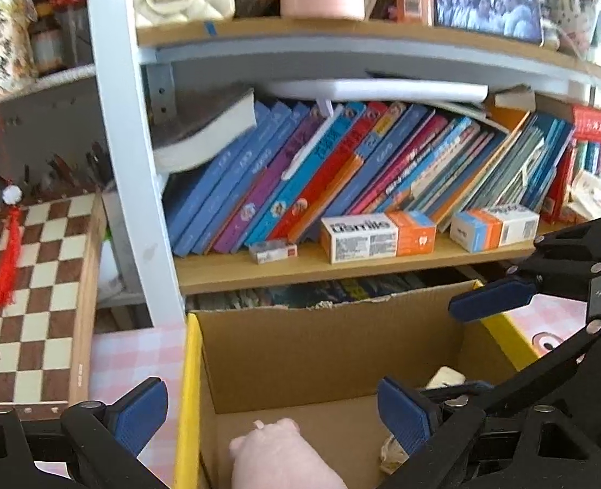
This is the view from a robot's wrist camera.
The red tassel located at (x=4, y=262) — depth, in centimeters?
35.9

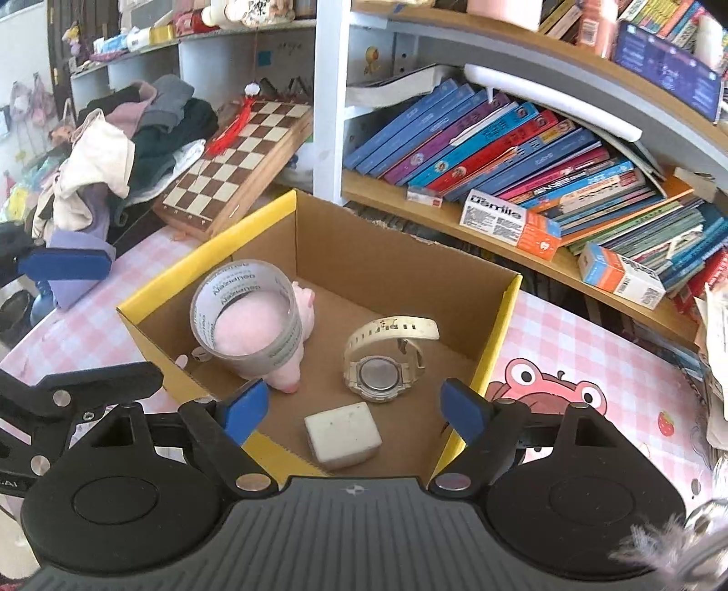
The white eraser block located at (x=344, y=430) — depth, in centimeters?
24.8

